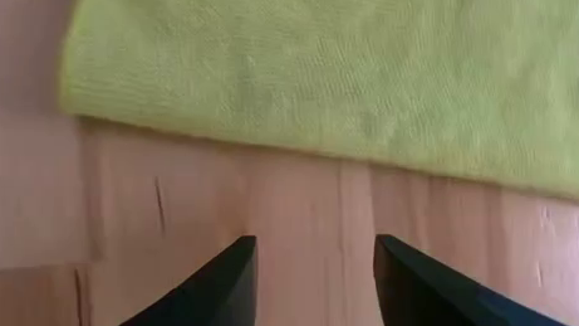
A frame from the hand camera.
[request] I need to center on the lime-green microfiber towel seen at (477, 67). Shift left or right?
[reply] Right.
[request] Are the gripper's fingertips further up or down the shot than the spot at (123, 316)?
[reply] Up.
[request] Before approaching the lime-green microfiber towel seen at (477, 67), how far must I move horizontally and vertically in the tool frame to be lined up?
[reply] Right 2.6 inches, up 1.7 inches.
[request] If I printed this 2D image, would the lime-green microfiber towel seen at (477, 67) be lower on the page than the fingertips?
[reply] No.
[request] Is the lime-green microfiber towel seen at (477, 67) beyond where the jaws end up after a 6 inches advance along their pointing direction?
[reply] No.
